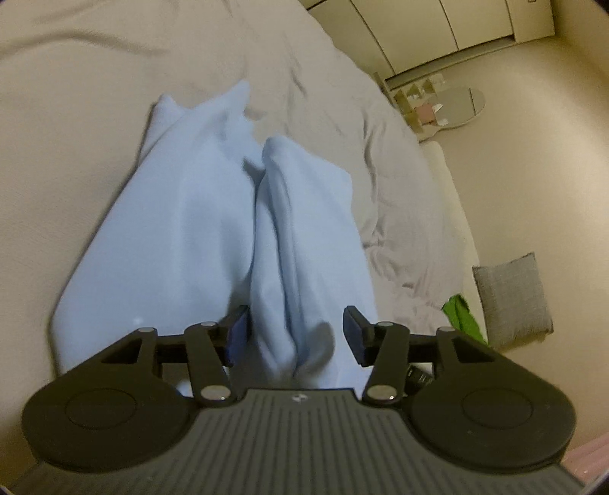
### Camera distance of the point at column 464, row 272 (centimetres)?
113.8 cm

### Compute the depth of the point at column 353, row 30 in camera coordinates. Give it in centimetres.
149.2 cm

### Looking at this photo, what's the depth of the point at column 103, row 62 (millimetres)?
129 mm

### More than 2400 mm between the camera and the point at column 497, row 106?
No

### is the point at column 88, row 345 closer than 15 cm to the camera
Yes

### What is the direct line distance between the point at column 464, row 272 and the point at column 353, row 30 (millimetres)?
1659 mm

